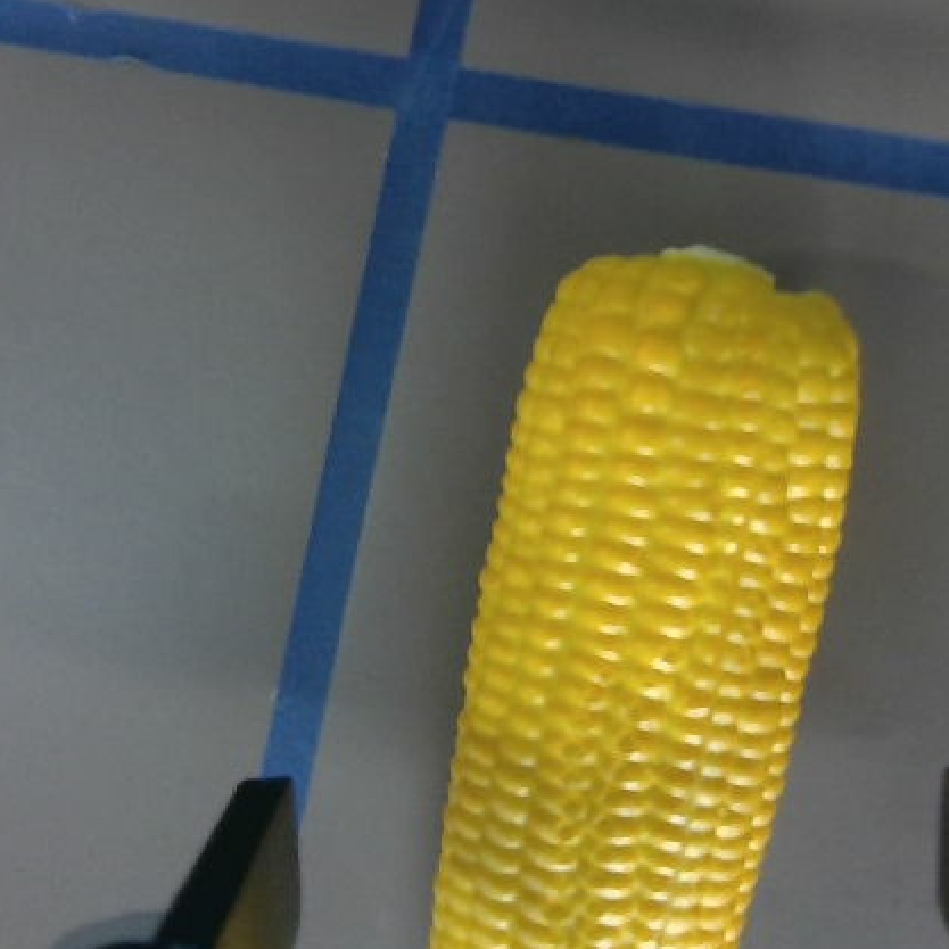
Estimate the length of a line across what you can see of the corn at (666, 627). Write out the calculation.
Actual span ≈ 5.0 cm
Edge pixels: (479, 588), (811, 657)
Apparent span = sqrt((811 - 479)^2 + (657 - 588)^2) = 339 px
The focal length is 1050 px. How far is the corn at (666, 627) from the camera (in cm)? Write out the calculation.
Distance = focal length * actual span / apparent span = 1050 * 5.0 / 339 = 15.5 cm
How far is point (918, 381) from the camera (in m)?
0.182
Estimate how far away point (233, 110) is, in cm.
20.0
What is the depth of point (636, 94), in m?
0.190
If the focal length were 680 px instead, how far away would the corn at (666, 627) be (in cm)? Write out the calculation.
Distance = focal length * actual span / apparent span = 680 * 5.0 / 339 = 10.0 cm
